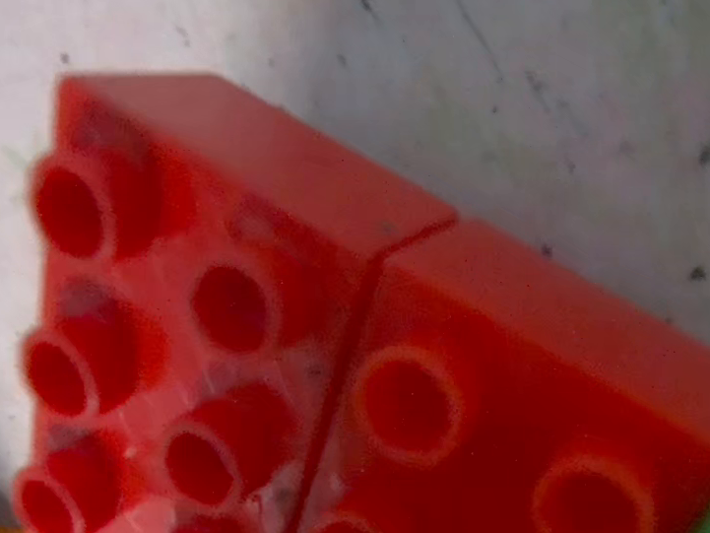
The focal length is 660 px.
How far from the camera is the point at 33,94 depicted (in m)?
0.131

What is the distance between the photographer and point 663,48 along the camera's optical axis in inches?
2.91

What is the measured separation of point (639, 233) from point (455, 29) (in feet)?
0.111

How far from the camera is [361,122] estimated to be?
9.8cm

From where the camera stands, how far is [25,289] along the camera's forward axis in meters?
0.145

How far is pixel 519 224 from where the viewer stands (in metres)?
0.089

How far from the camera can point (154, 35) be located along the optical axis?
0.114 metres

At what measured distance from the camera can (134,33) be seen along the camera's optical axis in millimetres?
116

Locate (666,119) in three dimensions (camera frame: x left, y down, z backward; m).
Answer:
(-0.037, -0.017, -0.075)

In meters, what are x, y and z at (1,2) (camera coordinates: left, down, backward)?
(0.053, -0.038, -0.129)

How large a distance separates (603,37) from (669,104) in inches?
0.43

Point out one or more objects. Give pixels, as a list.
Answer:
- red-red-green block (449, 499)

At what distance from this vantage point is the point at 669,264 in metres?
0.078
